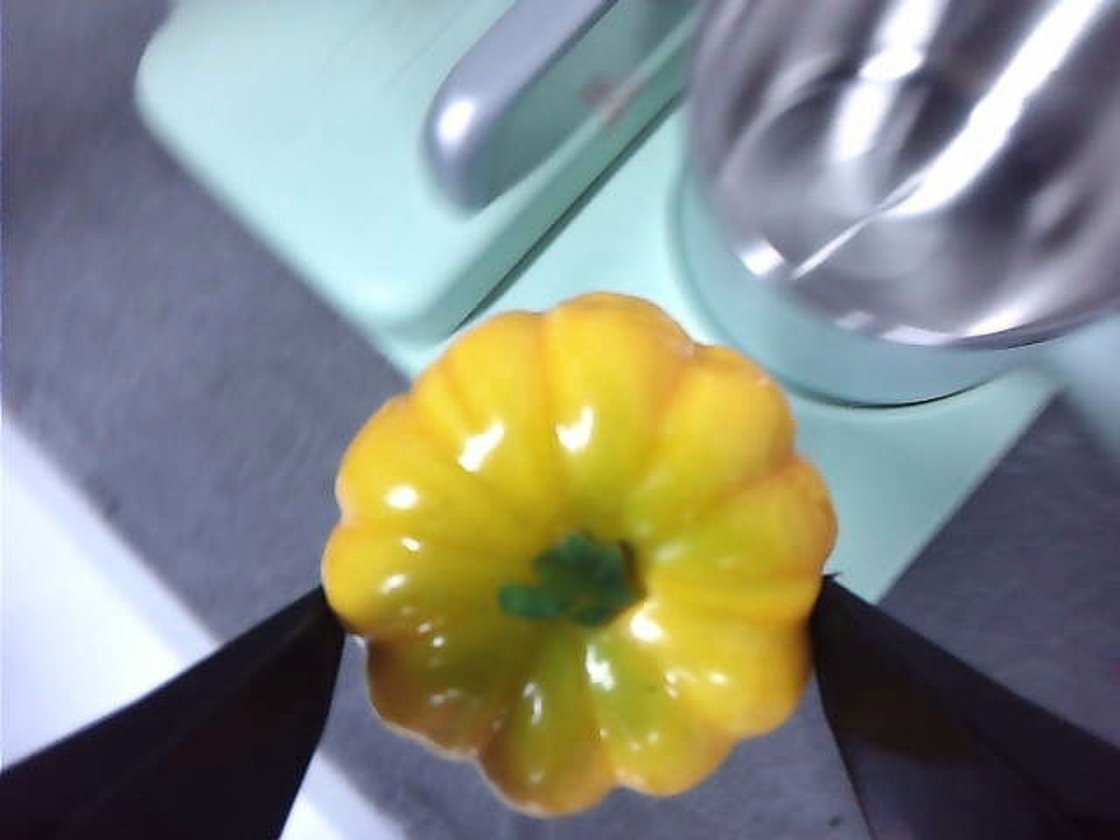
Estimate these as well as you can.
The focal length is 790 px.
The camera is 35.3 cm above the counter.
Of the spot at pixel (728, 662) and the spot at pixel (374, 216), the spot at pixel (728, 662) is higher.
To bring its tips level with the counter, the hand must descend 22.7 cm.
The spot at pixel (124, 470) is 0.0 cm above the counter.
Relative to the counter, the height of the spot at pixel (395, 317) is 8.2 cm.
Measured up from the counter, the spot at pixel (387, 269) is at 8.8 cm.
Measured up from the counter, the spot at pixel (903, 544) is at 5.5 cm.
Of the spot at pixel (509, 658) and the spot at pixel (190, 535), the spot at pixel (509, 658) is higher.
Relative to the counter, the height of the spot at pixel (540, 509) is 24.7 cm.
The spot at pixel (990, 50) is 9.7 cm above the counter.
